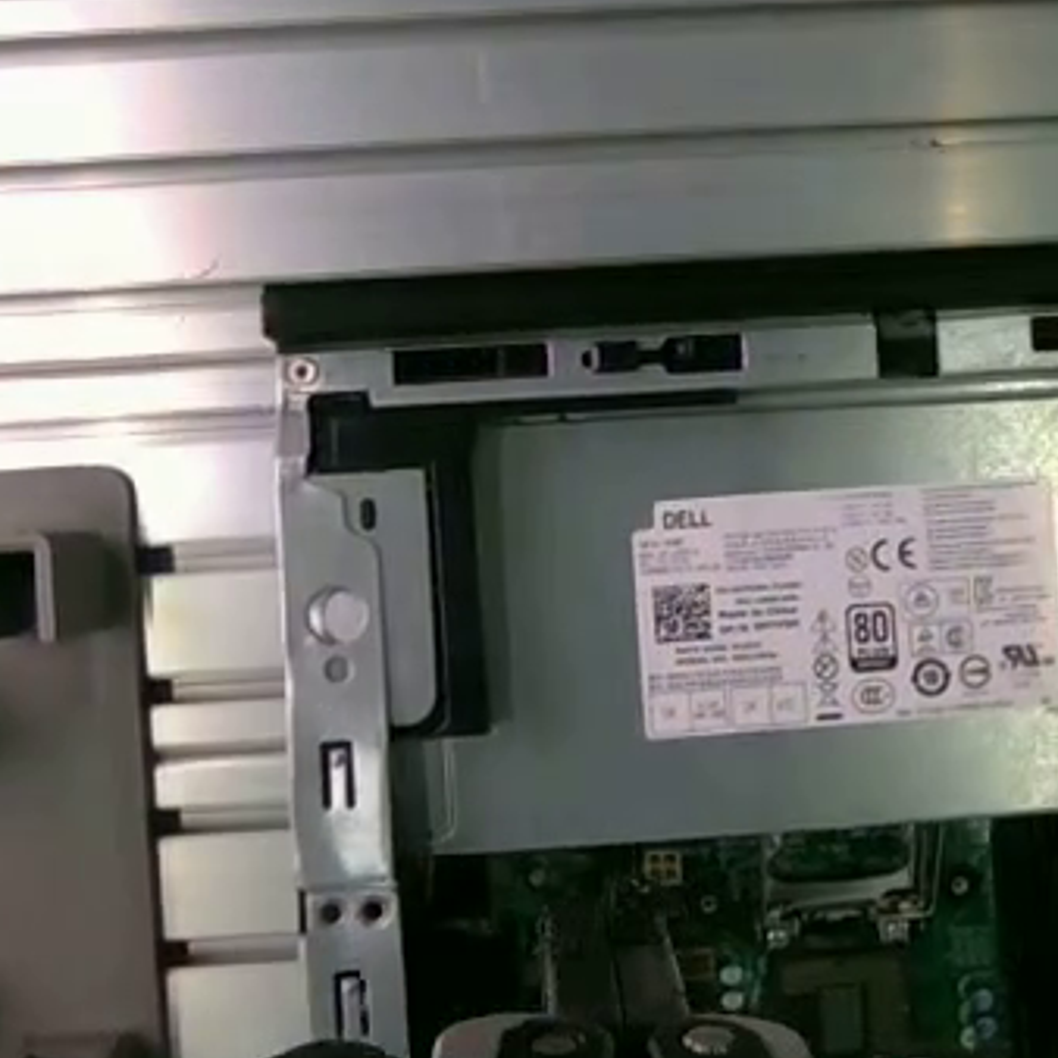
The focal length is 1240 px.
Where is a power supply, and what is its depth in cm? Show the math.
Location: (787, 611)
Endpoints: (762, 396), (791, 827)
Size in the image = sqrt((791 - 762)**2 + (827 - 396)**2) = 432 px
Actual size ~ 7.8 cm
Depth = focal length * actual size / size in the image = 1240 * 7.8 / 432 = 22.4 cm
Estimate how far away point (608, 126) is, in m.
0.386
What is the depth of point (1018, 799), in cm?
22.4
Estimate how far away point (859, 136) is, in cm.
38.9
